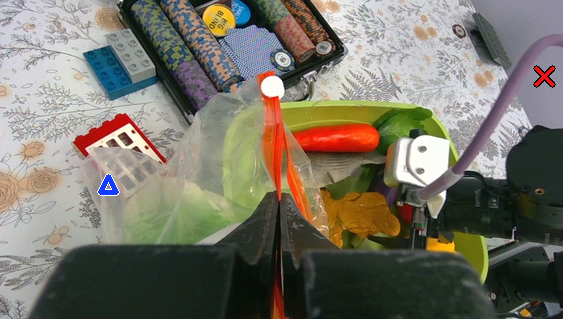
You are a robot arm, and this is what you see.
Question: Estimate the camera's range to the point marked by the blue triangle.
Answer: The camera is 30.2 cm from the point marked by the blue triangle.

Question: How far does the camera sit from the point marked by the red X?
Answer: Looks like 67.3 cm.

